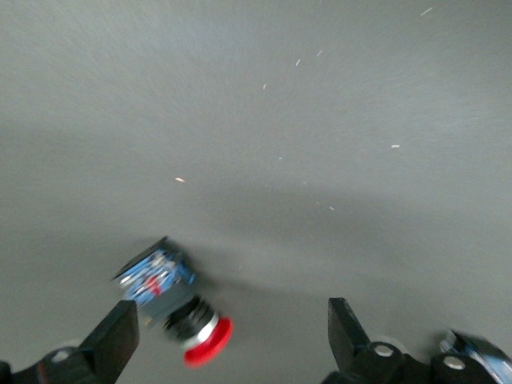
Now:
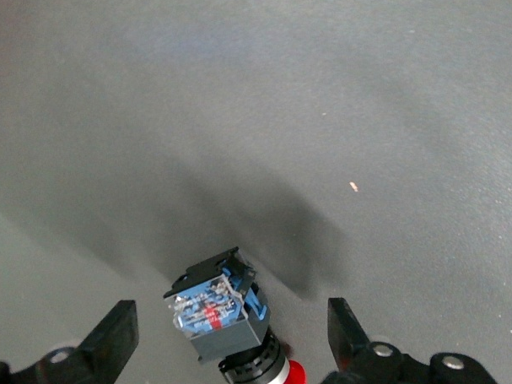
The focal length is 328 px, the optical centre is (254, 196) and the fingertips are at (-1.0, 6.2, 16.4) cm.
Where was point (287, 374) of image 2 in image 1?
[216, 323]
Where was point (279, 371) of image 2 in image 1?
[208, 321]
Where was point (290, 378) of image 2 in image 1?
[219, 327]
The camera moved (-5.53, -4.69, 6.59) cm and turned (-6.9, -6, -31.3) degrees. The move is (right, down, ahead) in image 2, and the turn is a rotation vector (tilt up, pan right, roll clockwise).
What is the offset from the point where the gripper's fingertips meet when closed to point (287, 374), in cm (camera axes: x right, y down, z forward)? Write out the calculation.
Match in image 1: (216, 323)
Lens distortion: small
Corrected for the turn = (216, 323) rotated by (6.9, 6, 31.3) degrees = (202, 253)
Disparity in y = 253 − 374 = -121 px
Pixels from centre = 253 − 196 = 57 px
Depth = (focal length × move down − pixels from centre × move ahead) ÷ disparity = (328 × (-4.69) − 57 × 6.59) ÷ (-121) = (-1538.32 − 375.63) ÷ (-121) = -1913.95 ÷ (-121) = 15.8 cm
Right of the camera = (x − centre x) × depth ÷ focal length = (287 − 254) × 15.8 ÷ 328 = 1.6 cm
Down from the camera = (y − centre y) × depth ÷ focal length = (374 − 196) × 15.8 ÷ 328 = 8.6 cm
From the fingertips = (right, down, depth) − fingertips = (1.6, 8.6, 15.8) − (-1.0, 6.2, 16.4) = (2.6, 2.4, -0.6) cm
Between the fingers? no
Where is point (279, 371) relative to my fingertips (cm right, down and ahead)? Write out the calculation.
Match in image 1: (208, 321)
Lens distortion: small
Corrected for the turn = (208, 321) rotated by (6.9, 6, 31.3) degrees = (197, 247)
Disparity in y = 247 − 371 = -124 px
Pixels from centre = 247 − 196 = 51 px
Depth = (focal length × move down − pixels from centre × move ahead) ÷ disparity = (328 × (-4.69) − 51 × 6.59) ÷ (-124) = (-1538.32 − 336.09) ÷ (-124) = -1874.41 ÷ (-124) = 15.1 cm
Right of the camera = (x − centre x) × depth ÷ focal length = (279 − 254) × 15.1 ÷ 328 = 1.2 cm
Down from the camera = (y − centre y) × depth ÷ focal length = (371 − 196) × 15.1 ÷ 328 = 8.1 cm
From the fingertips = (right, down, depth) − fingertips = (1.2, 8.1, 15.1) − (-1.0, 6.2, 16.4) = (2.2, 1.9, -1.3) cm
Between the fingers? no
